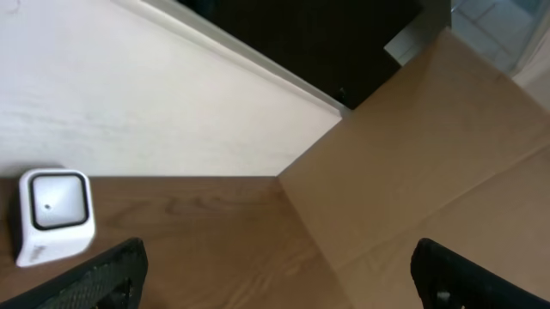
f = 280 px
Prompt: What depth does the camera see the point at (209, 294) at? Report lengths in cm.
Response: That's 58.3 centimeters.

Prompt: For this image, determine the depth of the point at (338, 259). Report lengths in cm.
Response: The depth is 99.3 centimeters.

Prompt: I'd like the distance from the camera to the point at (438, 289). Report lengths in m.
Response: The depth is 0.082 meters.

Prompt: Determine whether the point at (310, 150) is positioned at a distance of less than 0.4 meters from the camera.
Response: No

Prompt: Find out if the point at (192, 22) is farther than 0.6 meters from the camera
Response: No

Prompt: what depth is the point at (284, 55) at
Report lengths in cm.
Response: I'd say 67.8 centimeters.

